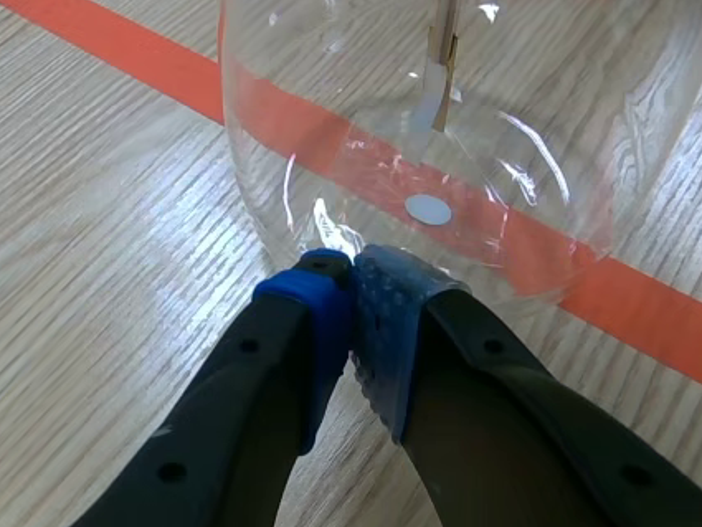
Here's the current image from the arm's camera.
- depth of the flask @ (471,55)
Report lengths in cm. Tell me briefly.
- From the lens, the flask @ (471,55) is about 20.7 centimetres away.
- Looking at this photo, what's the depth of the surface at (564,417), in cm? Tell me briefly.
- From the viewpoint of this photo, the surface at (564,417) is 9.6 centimetres away.
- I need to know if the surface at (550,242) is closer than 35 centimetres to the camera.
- Yes
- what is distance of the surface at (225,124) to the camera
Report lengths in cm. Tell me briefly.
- The surface at (225,124) is at a depth of 19.5 centimetres.
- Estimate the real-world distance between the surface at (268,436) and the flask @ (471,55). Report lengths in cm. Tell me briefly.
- The real-world distance between the surface at (268,436) and the flask @ (471,55) is approximately 14.8 centimetres.
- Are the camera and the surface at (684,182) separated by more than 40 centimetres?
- No
